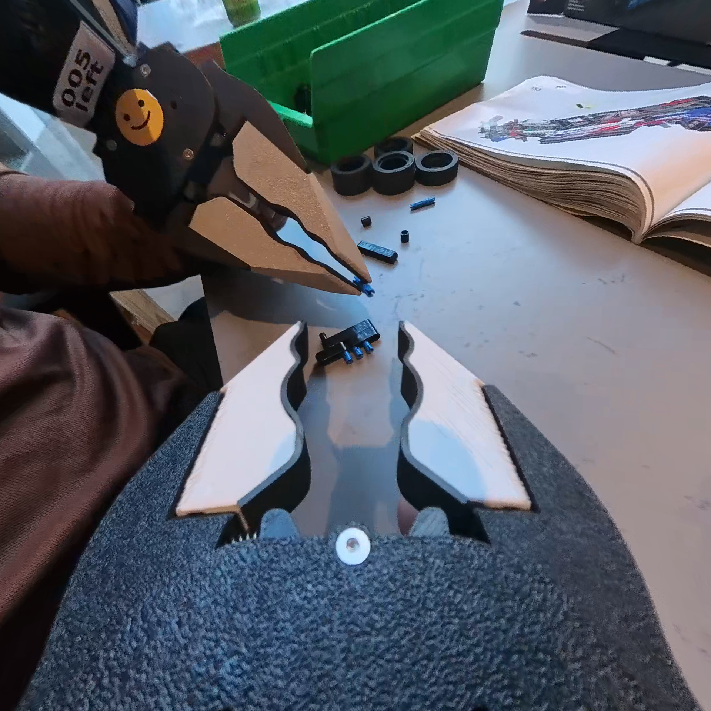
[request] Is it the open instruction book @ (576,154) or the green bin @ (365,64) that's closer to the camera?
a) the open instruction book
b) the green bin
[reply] a
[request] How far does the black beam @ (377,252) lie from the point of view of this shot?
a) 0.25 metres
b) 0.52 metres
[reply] a
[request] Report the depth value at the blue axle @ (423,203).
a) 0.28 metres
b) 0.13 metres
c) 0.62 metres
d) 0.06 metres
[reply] a
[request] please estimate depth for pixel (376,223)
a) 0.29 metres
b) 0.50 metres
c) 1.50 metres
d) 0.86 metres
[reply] a
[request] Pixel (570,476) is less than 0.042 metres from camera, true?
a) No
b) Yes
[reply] a
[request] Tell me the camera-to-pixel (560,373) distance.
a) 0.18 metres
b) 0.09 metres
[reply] a
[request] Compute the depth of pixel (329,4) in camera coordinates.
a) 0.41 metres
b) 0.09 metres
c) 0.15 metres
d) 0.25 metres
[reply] a
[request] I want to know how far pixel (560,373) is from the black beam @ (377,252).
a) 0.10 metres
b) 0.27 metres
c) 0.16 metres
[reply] c
